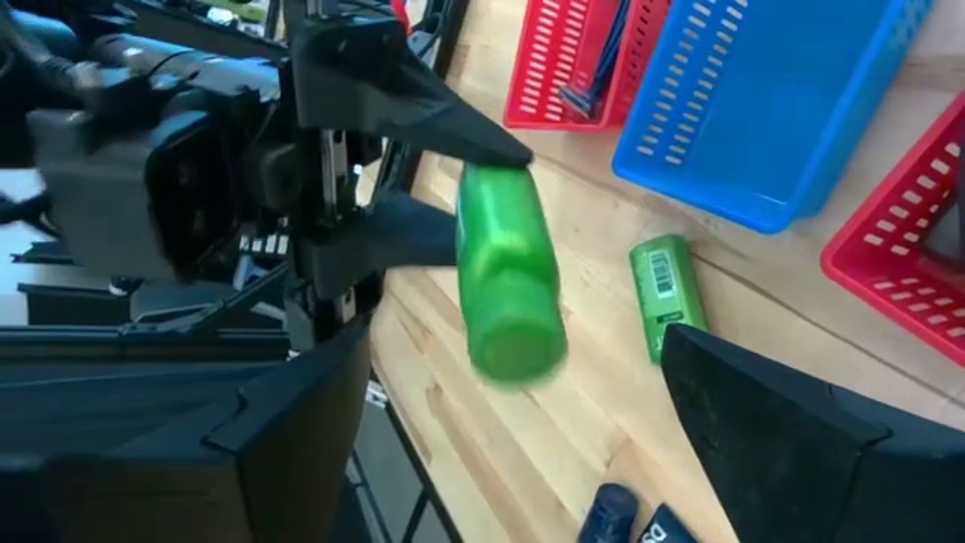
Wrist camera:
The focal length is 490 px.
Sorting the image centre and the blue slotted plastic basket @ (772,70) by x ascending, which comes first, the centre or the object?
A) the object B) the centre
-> B
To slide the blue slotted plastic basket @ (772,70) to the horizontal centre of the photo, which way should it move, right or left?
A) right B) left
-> B
